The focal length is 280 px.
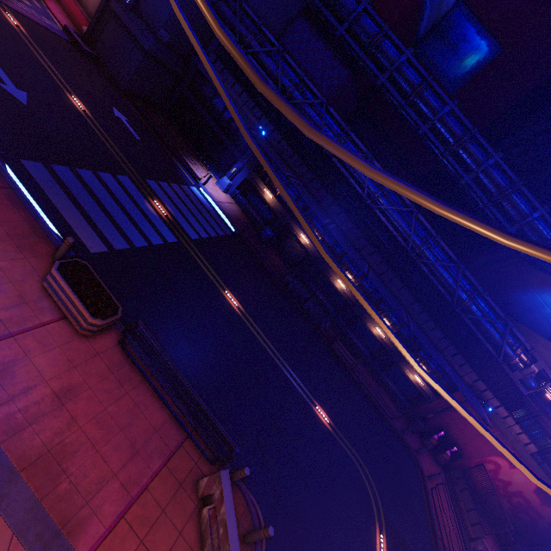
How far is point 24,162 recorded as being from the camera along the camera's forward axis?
1052 cm

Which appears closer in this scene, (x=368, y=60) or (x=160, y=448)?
(x=160, y=448)

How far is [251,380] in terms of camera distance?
12.5 metres

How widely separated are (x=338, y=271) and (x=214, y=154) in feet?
86.3

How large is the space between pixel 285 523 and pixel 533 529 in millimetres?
27288

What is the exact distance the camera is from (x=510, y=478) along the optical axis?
72.7 feet

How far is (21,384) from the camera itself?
250 inches

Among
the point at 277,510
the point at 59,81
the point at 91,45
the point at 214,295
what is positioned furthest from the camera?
the point at 91,45

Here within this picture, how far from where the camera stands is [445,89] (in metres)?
27.9

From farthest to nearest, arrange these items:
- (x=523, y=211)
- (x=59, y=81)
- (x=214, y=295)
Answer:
1. (x=523, y=211)
2. (x=59, y=81)
3. (x=214, y=295)

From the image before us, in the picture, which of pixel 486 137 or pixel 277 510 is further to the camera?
pixel 486 137

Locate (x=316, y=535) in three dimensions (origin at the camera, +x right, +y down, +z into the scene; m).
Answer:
(1.49, 9.46, 10.01)

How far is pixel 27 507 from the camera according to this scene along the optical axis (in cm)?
530

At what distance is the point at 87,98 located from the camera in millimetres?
17016

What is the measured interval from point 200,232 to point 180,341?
328 inches

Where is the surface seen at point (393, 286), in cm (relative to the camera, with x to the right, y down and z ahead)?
(944, 86, 2214)

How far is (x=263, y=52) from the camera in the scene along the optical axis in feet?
66.9

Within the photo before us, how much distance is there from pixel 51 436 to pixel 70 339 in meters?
2.49

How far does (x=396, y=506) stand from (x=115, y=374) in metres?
16.2

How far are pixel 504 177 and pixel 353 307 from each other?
578 inches

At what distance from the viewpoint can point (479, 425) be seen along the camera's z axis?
1861 mm

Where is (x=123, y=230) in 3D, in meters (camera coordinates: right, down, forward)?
(-6.77, -2.01, 12.27)

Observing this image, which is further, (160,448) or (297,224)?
(297,224)
